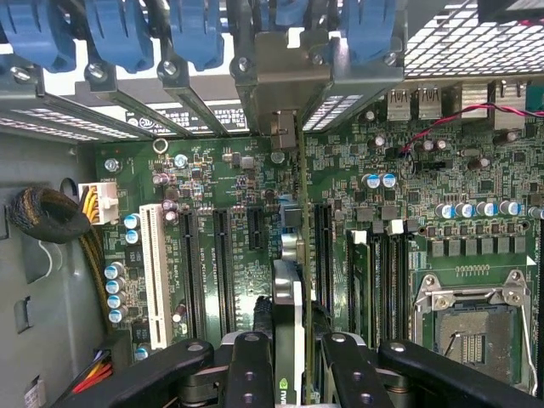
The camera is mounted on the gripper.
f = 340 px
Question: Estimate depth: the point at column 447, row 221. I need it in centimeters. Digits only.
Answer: 20.8

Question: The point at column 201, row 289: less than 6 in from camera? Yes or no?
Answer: No.

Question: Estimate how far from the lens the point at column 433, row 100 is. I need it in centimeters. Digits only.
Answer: 18.6

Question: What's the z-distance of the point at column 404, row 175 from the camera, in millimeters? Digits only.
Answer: 205

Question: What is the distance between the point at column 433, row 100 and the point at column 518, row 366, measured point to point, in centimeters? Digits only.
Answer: 18.1

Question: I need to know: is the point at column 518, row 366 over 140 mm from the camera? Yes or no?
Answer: Yes.

